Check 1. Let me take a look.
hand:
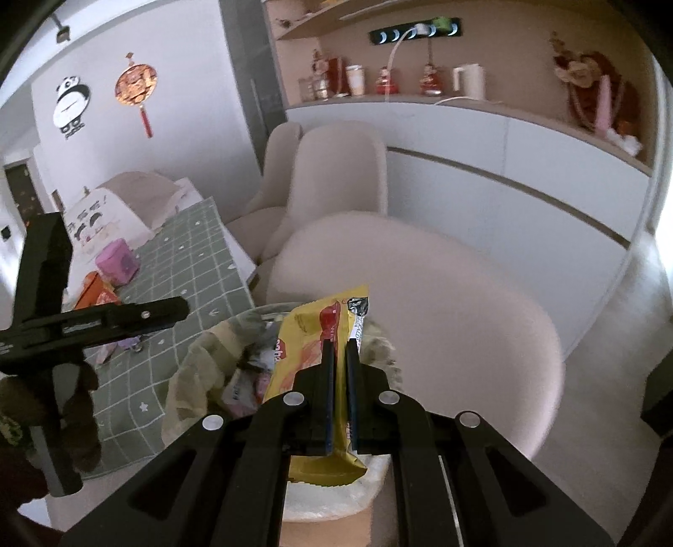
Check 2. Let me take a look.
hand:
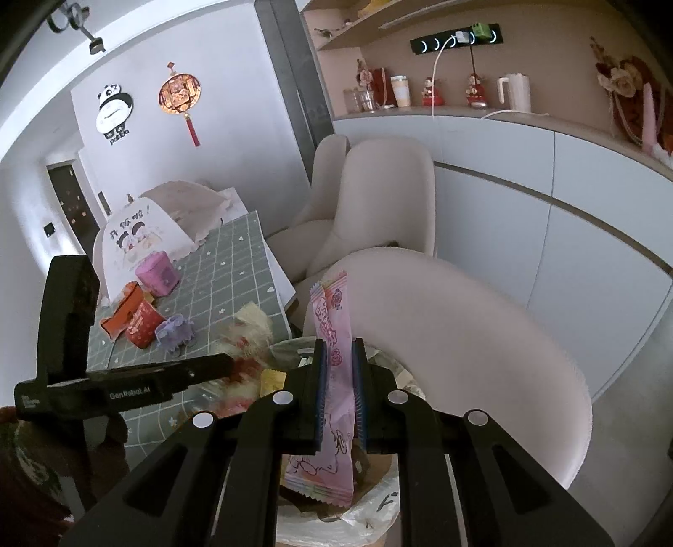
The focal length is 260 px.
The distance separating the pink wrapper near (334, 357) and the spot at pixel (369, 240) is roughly 0.936 m.
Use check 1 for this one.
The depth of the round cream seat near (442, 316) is 0.210 m.
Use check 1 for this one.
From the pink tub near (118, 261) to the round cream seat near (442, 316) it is 0.623 m.
